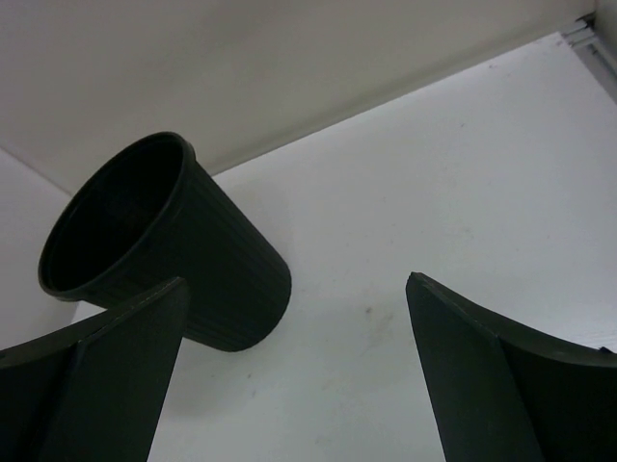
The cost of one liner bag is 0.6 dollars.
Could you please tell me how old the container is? I can't tell from the photo.
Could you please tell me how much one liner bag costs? One liner bag costs 0.6 dollars.
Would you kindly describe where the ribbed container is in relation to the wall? The ribbed container is next to the pale wall.
The bin at (x=168, y=250): nearer than 10 cm to the end effector's fingertips? Reply YES or NO. NO
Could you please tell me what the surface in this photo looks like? A plain, pale, slightly marked surface
